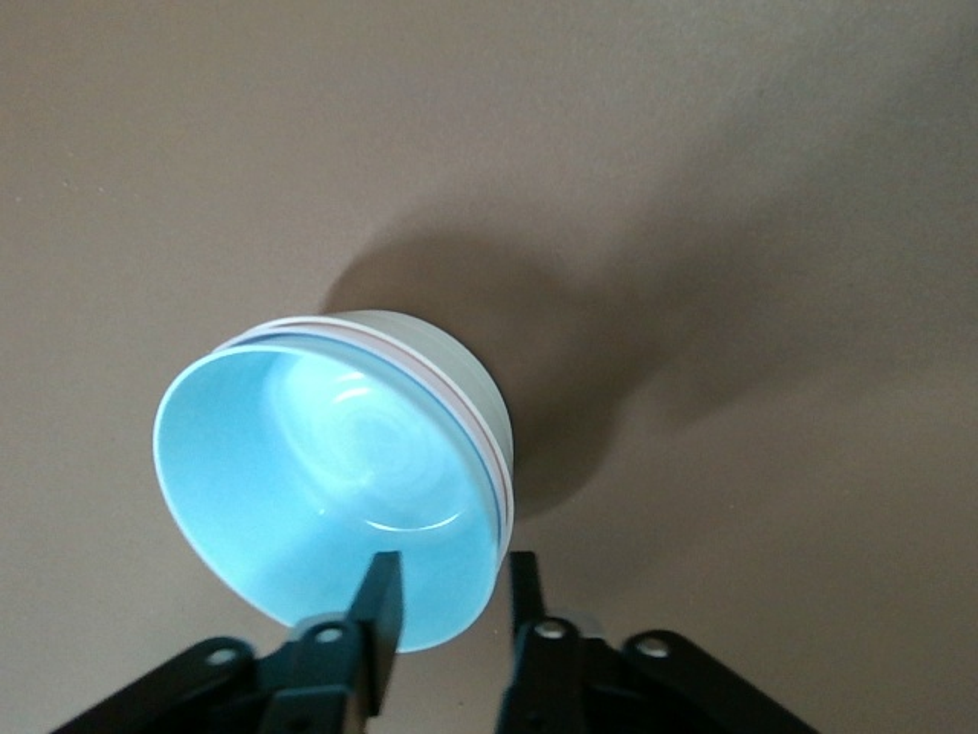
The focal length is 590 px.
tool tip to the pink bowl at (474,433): 45 millimeters
